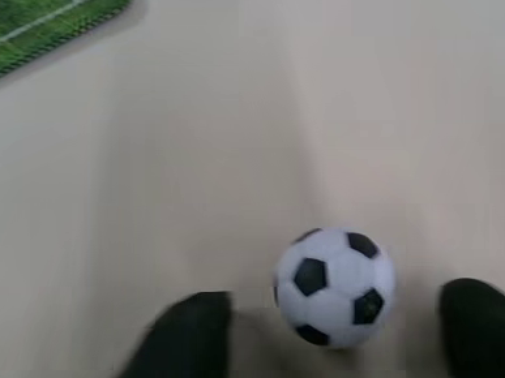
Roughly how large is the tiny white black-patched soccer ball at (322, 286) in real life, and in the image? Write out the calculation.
Physical size ≈ 2.1 cm
Opposite edges: (274, 278), (393, 298)
Size in the image = √((393 − 274)² + (298 − 278)²) = 121 px
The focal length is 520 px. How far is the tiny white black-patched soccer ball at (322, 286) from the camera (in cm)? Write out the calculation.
Depth = focal length × physical size ÷ size in the image = 520 × 2.1 ÷ 121 = 9.0 cm
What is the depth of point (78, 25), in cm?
16.6
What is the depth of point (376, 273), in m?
0.089
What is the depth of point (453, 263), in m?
0.112
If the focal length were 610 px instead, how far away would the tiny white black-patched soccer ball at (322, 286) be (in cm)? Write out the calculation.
Depth = focal length × physical size ÷ size in the image = 610 × 2.1 ÷ 121 = 10.6 cm
